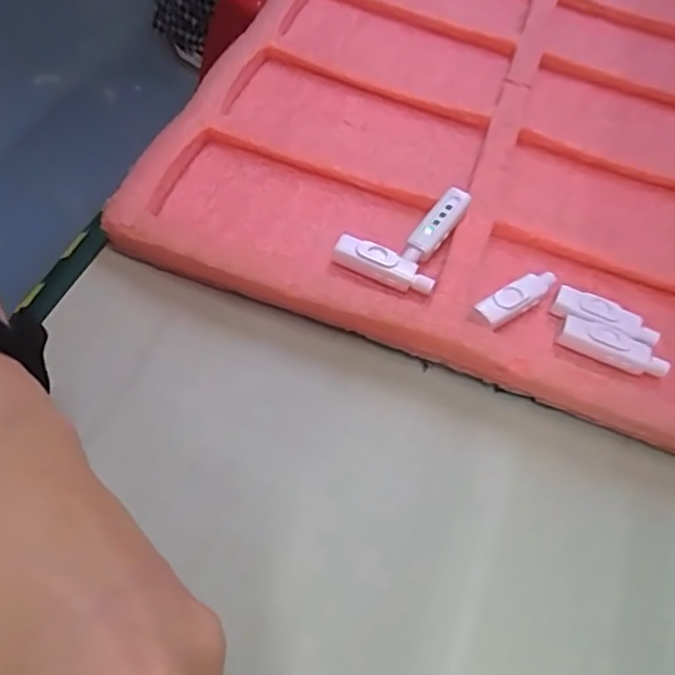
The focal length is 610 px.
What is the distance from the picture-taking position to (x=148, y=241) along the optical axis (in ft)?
1.042

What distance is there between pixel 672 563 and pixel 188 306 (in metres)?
0.267

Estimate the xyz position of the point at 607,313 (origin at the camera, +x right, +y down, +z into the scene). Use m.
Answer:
(0.142, -0.012, 0.332)

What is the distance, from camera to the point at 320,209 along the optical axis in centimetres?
36.3

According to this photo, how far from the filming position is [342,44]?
1.567ft

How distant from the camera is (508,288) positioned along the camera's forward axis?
1.083 feet

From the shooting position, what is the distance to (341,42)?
477 millimetres

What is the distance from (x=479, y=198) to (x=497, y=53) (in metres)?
0.184

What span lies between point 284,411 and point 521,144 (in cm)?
25.7

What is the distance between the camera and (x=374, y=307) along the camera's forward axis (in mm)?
307

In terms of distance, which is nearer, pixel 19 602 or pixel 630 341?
pixel 19 602

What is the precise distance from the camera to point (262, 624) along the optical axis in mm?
257

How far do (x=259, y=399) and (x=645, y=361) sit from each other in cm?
19.8

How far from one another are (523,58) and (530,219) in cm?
18.1

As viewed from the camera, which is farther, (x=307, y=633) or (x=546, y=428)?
(x=546, y=428)

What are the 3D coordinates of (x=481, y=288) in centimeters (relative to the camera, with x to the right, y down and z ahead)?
(7.6, -2.6, 33.4)

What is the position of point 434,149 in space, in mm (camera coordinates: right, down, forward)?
(61, -119, 402)

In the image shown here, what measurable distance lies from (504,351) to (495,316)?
0.028m

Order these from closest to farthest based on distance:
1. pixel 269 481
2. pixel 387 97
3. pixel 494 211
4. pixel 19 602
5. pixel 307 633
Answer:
pixel 19 602, pixel 307 633, pixel 269 481, pixel 494 211, pixel 387 97

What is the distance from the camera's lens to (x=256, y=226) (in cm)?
34.5

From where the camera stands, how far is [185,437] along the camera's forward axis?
295 millimetres

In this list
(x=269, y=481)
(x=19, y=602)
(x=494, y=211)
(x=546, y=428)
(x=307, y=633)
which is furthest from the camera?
(x=494, y=211)

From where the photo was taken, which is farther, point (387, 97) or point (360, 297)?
point (387, 97)
